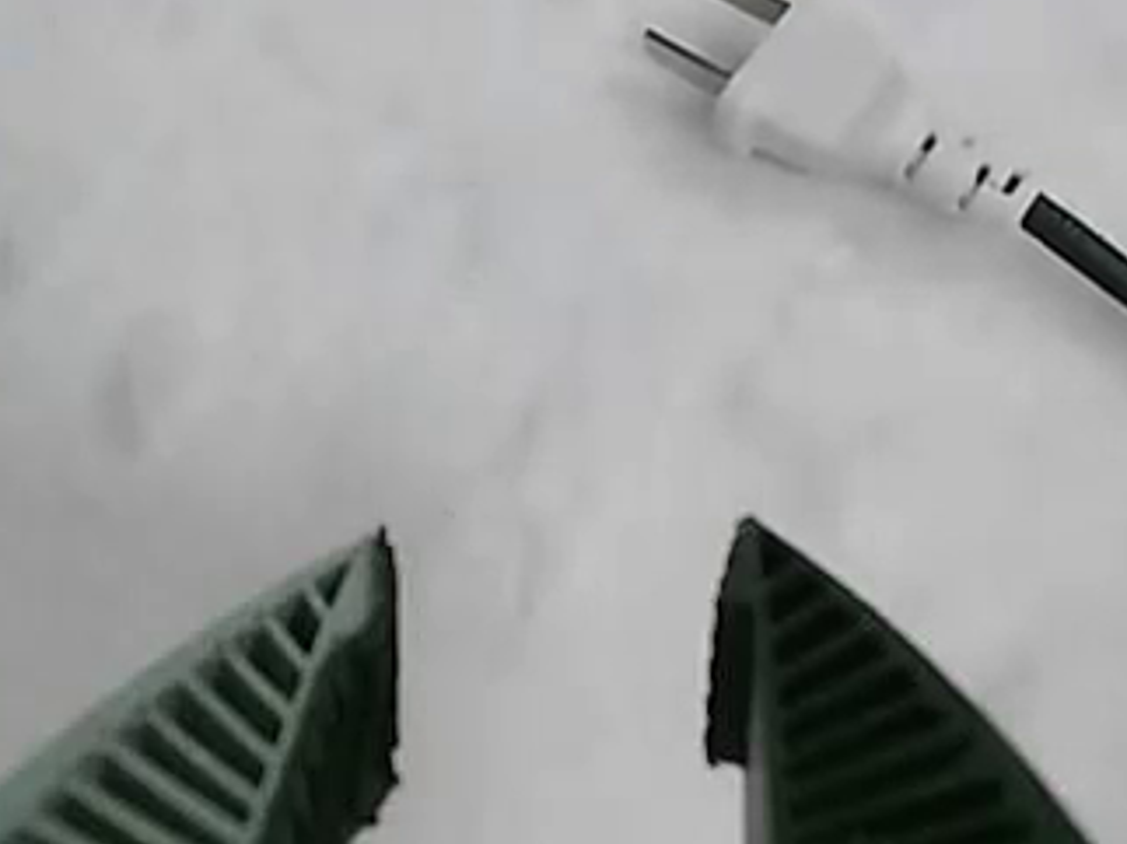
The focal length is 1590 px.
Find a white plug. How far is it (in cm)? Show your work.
Location: (820, 99)
Opposite edges: (815, 172), (871, 32)
Apparent size = sqrt((871 - 815)^2 + (172 - 32)^2) = 151 px
Physical size ≈ 1.7 cm
Depth = focal length * physical size / apparent size = 1590 * 1.7 / 151 = 17.9 cm
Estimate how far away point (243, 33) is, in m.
0.196
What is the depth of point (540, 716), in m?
0.166
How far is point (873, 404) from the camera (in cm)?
17.3
